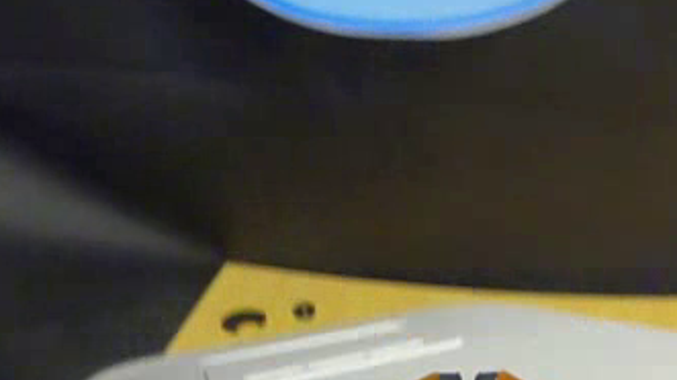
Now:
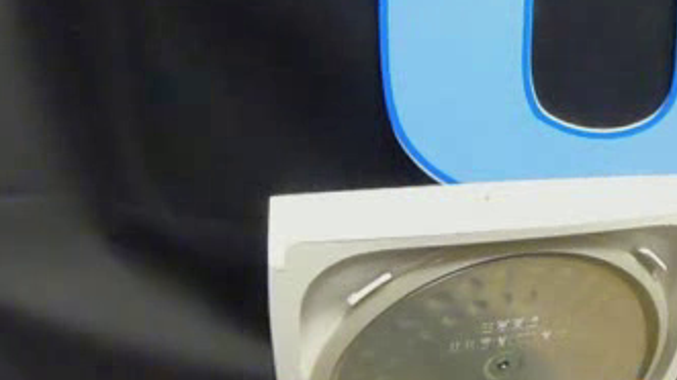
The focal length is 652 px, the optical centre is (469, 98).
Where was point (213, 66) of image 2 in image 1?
out of view
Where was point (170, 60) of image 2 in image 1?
out of view
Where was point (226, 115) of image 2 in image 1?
out of view
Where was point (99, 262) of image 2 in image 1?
out of view
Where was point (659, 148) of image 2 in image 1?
out of view
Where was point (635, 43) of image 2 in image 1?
out of view
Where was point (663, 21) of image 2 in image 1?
out of view
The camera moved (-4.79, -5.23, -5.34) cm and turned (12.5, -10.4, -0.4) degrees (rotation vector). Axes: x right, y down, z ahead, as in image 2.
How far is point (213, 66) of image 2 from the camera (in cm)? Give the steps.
In image 1: out of view, so can't triangulate
Estimated depth ≈ 52.5 cm
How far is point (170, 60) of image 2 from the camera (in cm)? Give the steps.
In image 1: out of view, so can't triangulate
Estimated depth ≈ 53.1 cm
